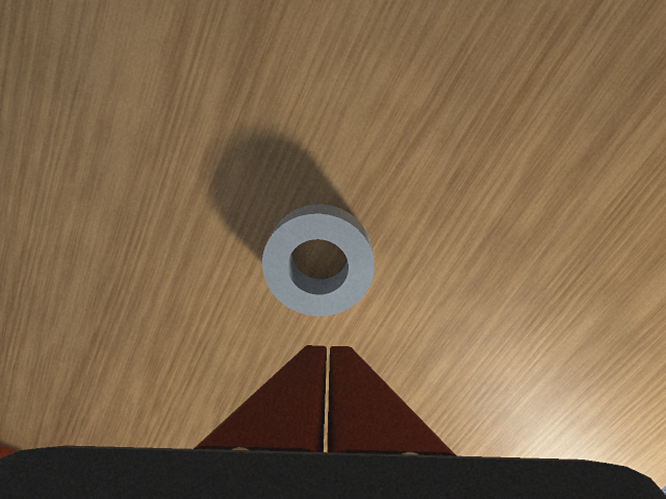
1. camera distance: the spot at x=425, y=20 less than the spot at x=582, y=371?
Yes
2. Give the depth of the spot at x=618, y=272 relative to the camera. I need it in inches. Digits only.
8.1
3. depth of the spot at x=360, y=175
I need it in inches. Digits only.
7.4
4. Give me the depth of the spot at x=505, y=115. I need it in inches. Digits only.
7.0
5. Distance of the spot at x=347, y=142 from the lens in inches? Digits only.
7.2
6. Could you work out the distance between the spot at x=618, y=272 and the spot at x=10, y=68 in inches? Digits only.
13.3
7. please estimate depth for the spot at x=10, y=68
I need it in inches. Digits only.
6.8
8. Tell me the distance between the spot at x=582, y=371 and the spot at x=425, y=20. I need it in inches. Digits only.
9.0
